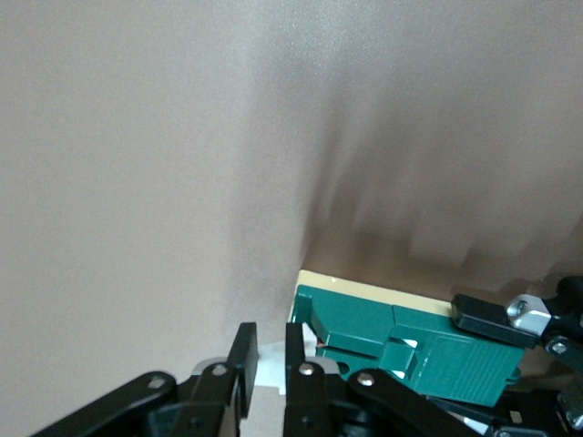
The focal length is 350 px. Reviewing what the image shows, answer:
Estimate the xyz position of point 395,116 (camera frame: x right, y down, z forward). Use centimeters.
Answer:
(4.9, -5.0, 17.0)

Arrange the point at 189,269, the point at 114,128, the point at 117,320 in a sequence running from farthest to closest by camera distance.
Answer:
the point at 117,320 > the point at 189,269 > the point at 114,128

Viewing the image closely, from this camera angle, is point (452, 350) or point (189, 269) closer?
point (452, 350)

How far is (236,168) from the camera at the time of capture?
18.9cm

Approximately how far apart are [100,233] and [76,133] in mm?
60

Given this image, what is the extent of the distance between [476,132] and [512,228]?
0.181 ft

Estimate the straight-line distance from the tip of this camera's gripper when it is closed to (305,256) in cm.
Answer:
5.7

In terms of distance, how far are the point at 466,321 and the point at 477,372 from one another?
0.105 feet

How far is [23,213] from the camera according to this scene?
0.711ft

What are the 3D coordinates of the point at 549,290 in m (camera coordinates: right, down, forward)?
(0.140, 0.039, 0.191)

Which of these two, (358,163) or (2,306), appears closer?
(358,163)

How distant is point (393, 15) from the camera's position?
6.12 inches

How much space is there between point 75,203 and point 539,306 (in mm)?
258

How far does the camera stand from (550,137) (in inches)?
6.45

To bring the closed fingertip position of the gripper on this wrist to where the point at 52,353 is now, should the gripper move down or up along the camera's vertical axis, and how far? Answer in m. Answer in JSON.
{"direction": "down", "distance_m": 0.038}

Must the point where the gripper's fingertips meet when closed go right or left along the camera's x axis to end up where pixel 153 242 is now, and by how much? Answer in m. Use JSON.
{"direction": "left", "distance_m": 0.074}

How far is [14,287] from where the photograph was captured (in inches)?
9.38

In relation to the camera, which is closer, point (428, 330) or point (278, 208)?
point (428, 330)

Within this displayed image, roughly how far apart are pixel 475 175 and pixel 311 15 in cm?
11.0

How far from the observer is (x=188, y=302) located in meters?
0.223

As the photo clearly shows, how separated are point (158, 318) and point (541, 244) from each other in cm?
22.9

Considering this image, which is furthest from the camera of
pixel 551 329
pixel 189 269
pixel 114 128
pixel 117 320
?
pixel 117 320

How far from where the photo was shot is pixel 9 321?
0.820ft

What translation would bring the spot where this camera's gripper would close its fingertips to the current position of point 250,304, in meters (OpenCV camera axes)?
(-0.016, -0.007, 0.054)

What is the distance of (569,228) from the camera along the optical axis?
177mm

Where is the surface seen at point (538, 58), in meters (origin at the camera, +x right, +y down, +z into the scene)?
(0.108, -0.071, 0.154)

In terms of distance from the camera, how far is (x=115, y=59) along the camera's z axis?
0.178 meters
